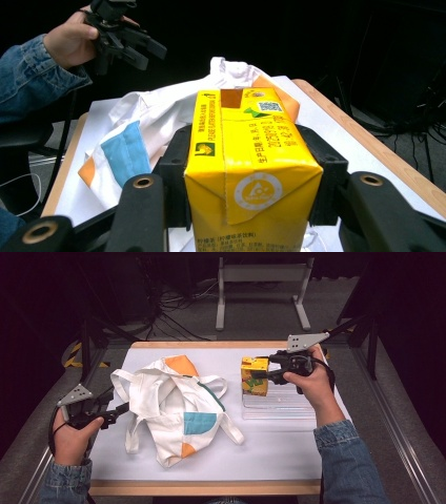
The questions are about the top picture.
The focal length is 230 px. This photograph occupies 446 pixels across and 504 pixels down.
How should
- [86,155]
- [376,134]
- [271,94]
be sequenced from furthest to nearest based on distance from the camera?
[376,134], [86,155], [271,94]

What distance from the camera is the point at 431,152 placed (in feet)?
4.336

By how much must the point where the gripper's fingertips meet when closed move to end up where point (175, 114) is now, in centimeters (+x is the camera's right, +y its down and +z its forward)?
(-9.2, -2.6, 28.9)

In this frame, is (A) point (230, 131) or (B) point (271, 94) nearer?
(A) point (230, 131)

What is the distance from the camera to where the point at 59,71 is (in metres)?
0.412

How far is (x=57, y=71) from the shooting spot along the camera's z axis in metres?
0.411

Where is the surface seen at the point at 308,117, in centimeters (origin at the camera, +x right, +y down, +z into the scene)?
(18.2, -1.9, 48.4)

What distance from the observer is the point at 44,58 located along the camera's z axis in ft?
1.301

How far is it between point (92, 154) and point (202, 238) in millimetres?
272

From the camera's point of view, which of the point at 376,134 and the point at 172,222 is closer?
the point at 172,222

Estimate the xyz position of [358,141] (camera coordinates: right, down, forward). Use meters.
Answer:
(0.259, 0.029, 0.434)

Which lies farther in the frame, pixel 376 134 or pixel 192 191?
pixel 376 134

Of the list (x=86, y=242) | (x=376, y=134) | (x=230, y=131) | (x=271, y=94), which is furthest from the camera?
(x=376, y=134)

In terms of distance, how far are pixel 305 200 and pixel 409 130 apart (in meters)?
1.769

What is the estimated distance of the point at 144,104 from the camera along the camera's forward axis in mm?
383

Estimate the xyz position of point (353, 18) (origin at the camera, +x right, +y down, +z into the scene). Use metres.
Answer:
(0.713, -0.585, 1.232)

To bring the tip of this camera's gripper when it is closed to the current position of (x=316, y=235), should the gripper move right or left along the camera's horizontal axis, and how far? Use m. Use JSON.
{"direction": "right", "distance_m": 0.106}

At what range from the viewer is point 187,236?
28.6cm

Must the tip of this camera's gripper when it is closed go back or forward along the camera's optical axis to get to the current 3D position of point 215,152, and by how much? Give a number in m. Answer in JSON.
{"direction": "back", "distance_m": 0.037}

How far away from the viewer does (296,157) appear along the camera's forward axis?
72mm

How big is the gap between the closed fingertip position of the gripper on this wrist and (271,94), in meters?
0.028

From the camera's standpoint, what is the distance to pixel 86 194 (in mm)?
340

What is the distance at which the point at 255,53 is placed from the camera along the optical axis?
4.170 feet

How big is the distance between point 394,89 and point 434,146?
418 millimetres

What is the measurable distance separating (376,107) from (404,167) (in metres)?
1.331

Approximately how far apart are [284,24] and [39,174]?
1.576m

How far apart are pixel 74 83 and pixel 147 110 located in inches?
7.13
